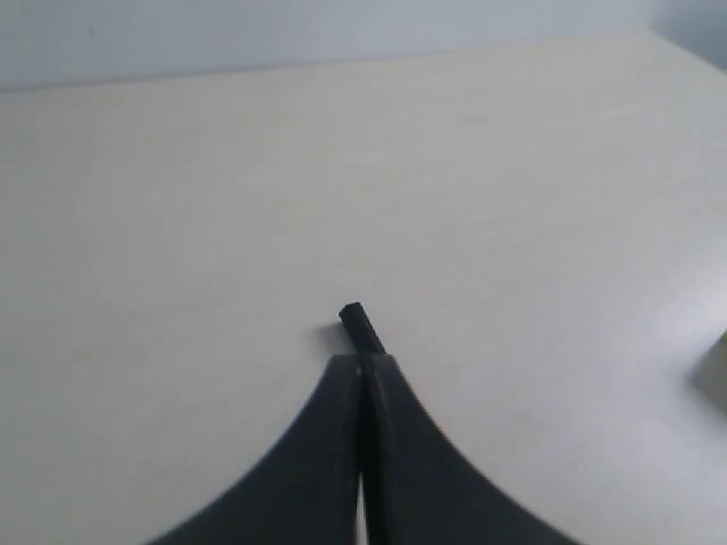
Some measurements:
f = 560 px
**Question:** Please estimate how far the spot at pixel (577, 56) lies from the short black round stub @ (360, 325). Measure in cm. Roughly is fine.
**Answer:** Approximately 59 cm

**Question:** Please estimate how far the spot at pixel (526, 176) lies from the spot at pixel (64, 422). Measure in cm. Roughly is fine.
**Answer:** Approximately 41 cm

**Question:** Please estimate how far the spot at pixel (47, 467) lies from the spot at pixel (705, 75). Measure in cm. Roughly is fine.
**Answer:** Approximately 87 cm

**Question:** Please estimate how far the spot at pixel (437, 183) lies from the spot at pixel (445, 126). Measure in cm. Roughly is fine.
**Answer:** Approximately 10 cm

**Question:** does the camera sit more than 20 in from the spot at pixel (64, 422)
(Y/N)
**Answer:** N

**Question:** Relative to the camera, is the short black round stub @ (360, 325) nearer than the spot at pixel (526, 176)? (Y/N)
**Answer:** Y

